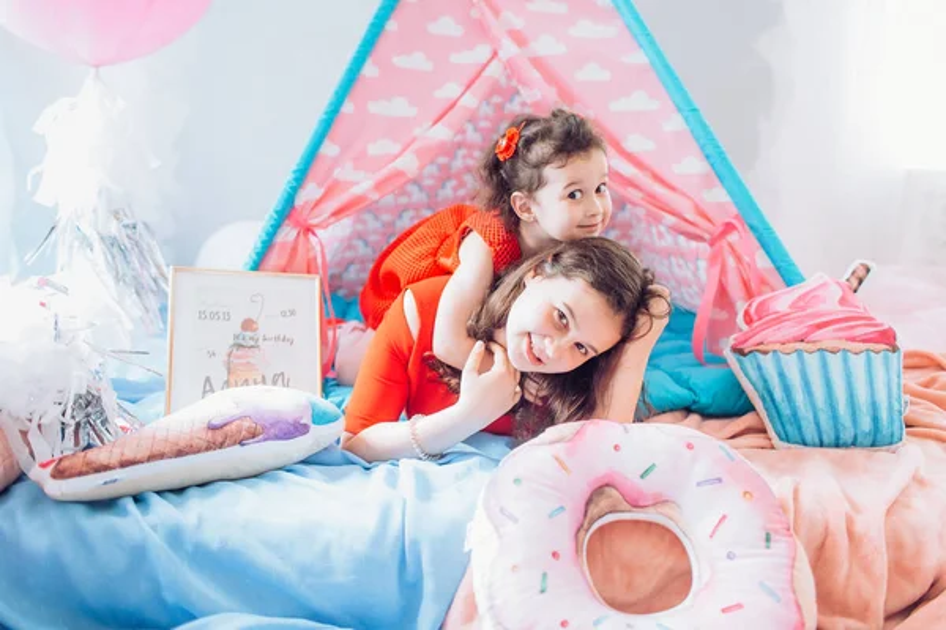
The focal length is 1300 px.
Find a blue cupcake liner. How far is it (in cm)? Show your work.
Position in the image: (826, 396)
Edge pixels: (740, 381), (904, 408)
Size in the image = sqrt((904 - 740)^2 + (408 - 381)^2) = 166 px
True size ≈ 25.6 cm
Depth = focal length * true size / size in the image = 1300 * 25.6 / 166 = 200.5 cm
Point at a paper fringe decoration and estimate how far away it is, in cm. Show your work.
Position in the image: (101, 200)
Edge pixels: (76, 96), (148, 333)
Size in the image = sqrt((148 - 76)^2 + (333 - 96)^2) = 248 px
True size ≈ 48.4 cm
Depth = focal length * true size / size in the image = 1300 * 48.4 / 248 = 253.7 cm
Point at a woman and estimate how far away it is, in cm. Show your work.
Position in the image: (514, 342)
Edge pixels: (347, 427), (656, 285)
Size in the image = sqrt((656 - 347)^2 + (427 - 285)^2) = 340 px
True size ≈ 51.2 cm
Depth = focal length * true size / size in the image = 1300 * 51.2 / 340 = 195.8 cm
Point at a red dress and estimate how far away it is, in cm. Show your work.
Position in the image: (404, 369)
Edge pixels: (391, 421), (428, 279)
Size in the image = sqrt((428 - 391)^2 + (421 - 279)^2) = 147 px
True size ≈ 23.3 cm
Depth = focal length * true size / size in the image = 1300 * 23.3 / 147 = 206.1 cm
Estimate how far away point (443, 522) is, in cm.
174.3
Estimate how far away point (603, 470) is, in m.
1.671
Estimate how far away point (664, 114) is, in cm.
218.4
